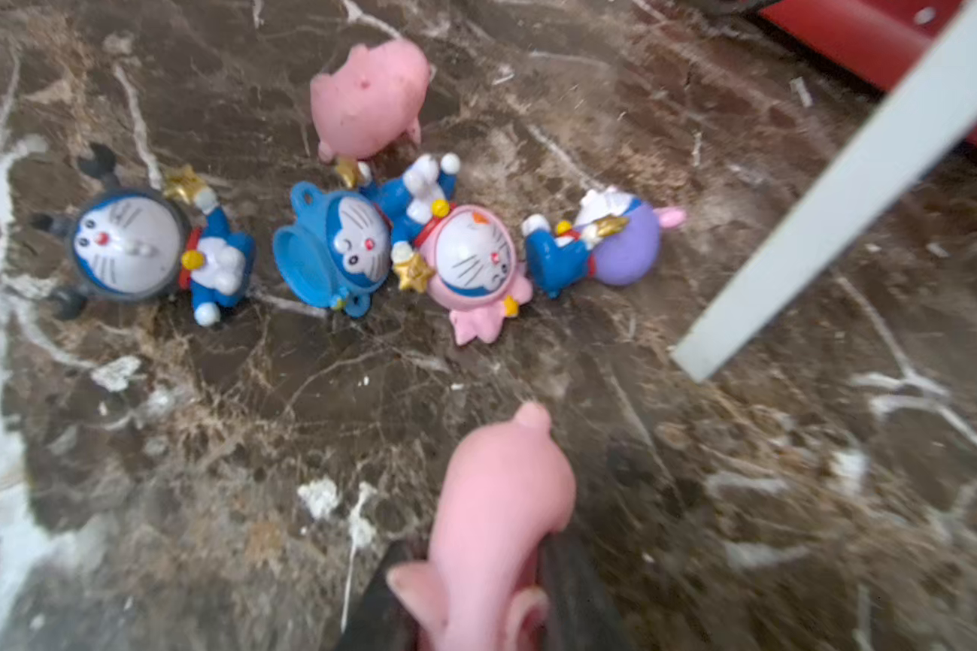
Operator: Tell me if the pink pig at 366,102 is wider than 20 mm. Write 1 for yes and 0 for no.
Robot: 1
